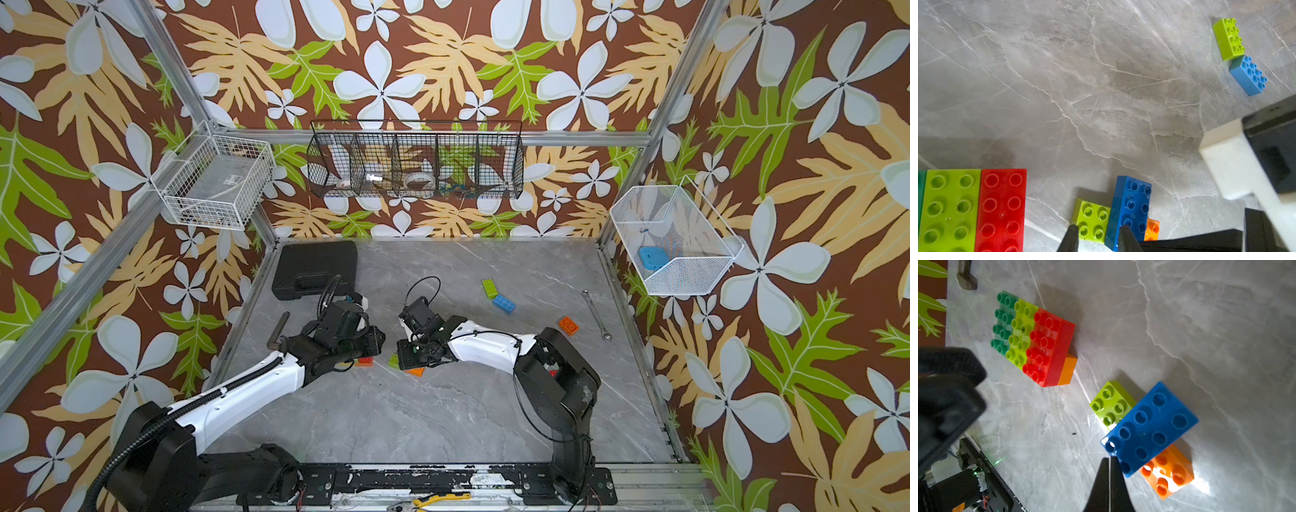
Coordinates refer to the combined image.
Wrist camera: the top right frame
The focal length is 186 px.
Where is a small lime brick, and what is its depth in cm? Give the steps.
Location: (1091, 223)
Endpoints: (1072, 216), (1107, 225)
Apparent span = sqrt((1107 - 1072)^2 + (225 - 216)^2) = 36 px
Actual span: about 3.6 cm
Depth = focal length * actual span / apparent span = 186 * 3.6 / 36 = 18.6 cm
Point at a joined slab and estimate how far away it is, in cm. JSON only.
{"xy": [948, 223], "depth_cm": 12.4}
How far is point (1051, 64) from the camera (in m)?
0.209
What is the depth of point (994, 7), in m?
0.195
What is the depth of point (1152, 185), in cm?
23.5
